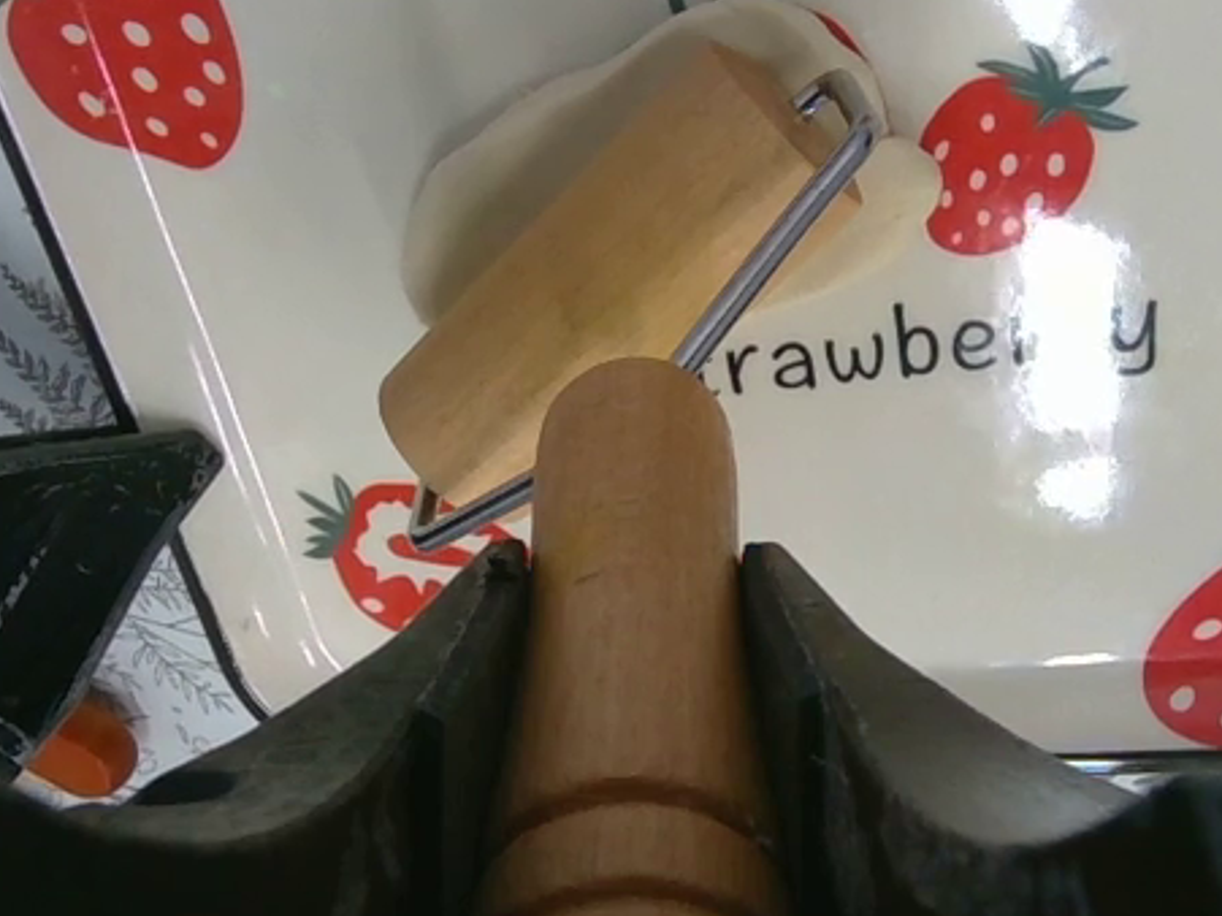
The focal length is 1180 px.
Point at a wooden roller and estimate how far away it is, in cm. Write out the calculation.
Location: (594, 291)
Opposite edges: (421, 479), (785, 88)
Apparent size = √((785 - 421)² + (479 - 88)²) = 534 px
Actual size ≈ 9.9 cm
Depth = focal length × actual size / apparent size = 1180 × 9.9 / 534 = 21.9 cm
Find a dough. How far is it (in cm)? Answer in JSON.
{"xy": [508, 172], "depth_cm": 24.1}
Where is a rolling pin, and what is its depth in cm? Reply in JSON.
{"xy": [627, 903], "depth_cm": 9.3}
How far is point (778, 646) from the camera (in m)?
0.113
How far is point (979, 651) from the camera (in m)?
0.280
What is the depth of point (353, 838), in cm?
6.7
